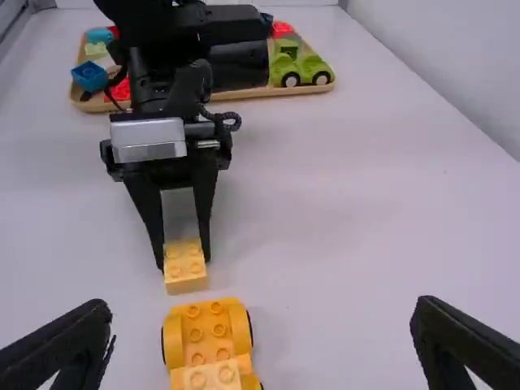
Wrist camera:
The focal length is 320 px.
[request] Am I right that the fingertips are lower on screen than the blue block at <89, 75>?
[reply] Yes.
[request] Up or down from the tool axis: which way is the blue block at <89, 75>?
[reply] Up.
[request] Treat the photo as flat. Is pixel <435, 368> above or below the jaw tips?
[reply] Below.
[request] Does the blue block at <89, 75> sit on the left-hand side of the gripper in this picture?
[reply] Yes.
